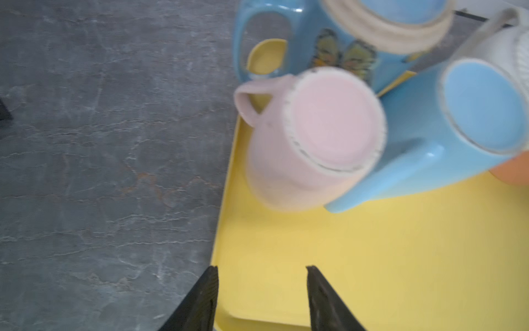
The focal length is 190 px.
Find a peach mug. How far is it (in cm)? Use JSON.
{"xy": [316, 146], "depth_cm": 8.5}
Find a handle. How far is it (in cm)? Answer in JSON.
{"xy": [423, 152], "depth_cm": 10.4}
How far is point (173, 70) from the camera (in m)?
0.20
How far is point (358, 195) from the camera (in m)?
0.13
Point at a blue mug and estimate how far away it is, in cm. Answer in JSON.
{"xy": [458, 119], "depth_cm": 9.7}
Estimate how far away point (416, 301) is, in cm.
17.6
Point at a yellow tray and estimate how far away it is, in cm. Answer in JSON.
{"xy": [423, 260], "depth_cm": 18.6}
